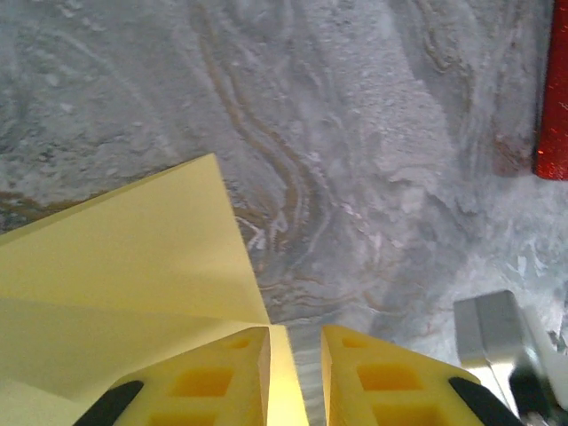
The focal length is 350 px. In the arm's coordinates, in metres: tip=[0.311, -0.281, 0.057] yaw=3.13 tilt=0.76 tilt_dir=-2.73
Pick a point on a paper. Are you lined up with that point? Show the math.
Paper: at (115, 257)
Where the gripper would land if lowered vertically: (216, 297)
Error right in the picture ~ -0.032 m
Error up in the picture ~ 0.021 m
Picture right, in the arm's axes = (cos(yaw), sin(yaw)) = (cos(3.13), sin(3.13)) = (-1.000, 0.012)
Picture up, in the arm's axes = (-sin(yaw), cos(yaw)) = (-0.012, -1.000)
Move = error right * picture right + error up * picture up = -0.032 * (-1.000, 0.012) + 0.021 * (-0.012, -1.000) = (0.032, -0.021) m
Goal = tip + move = (0.311, -0.281) + (0.032, -0.021) = (0.343, -0.302) m
Length of the move = sqrt(0.032**2 + (-0.021)**2) = 0.038 m
Lined up (within 0.02 m)? 0.038 >= 0.02, so no
